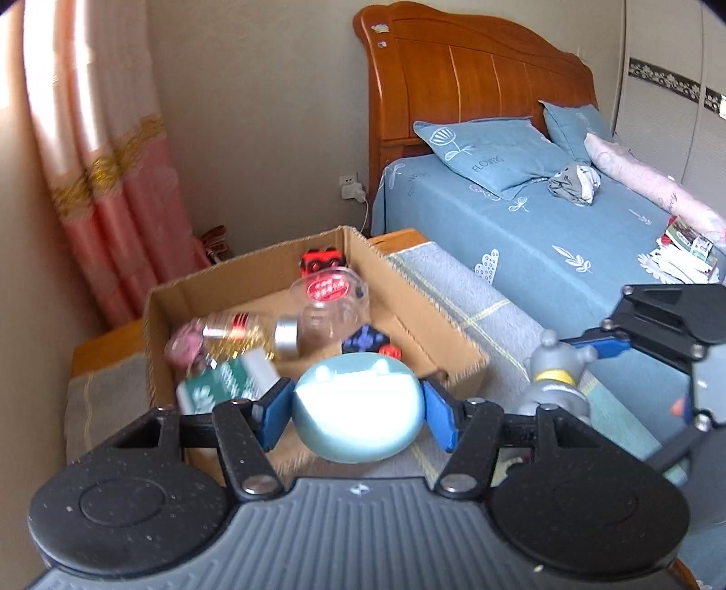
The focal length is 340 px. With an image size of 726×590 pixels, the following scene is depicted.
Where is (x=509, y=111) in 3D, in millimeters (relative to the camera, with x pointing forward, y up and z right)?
(1246, 880, 681)

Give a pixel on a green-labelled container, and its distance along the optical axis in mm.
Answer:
[227,385], 246 mm

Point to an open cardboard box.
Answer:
(436,326)

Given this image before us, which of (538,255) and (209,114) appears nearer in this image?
(538,255)

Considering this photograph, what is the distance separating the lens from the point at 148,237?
1.681 feet

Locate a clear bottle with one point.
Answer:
(240, 331)

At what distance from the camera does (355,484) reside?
6.1 cm

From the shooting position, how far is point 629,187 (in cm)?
112.7

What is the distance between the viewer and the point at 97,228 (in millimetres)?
384

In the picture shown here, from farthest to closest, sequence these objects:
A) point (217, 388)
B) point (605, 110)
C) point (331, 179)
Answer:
1. point (605, 110)
2. point (331, 179)
3. point (217, 388)

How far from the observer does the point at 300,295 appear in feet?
1.103

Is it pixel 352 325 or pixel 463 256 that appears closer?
pixel 352 325

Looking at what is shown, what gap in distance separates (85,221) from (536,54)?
1929 mm

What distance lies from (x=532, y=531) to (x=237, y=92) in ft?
3.949

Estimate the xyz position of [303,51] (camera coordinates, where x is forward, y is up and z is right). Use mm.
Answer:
(904, 862, -191)

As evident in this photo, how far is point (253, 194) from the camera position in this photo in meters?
1.152

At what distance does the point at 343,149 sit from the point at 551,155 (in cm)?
84.8

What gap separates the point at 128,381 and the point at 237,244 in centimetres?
100.4

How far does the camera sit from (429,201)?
0.981 m

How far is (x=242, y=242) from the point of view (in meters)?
1.240

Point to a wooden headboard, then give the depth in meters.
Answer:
(477,82), 1.119 meters

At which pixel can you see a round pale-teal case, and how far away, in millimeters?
(356, 406), 130 millimeters

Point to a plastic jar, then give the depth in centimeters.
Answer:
[331, 300], 32.7 centimeters
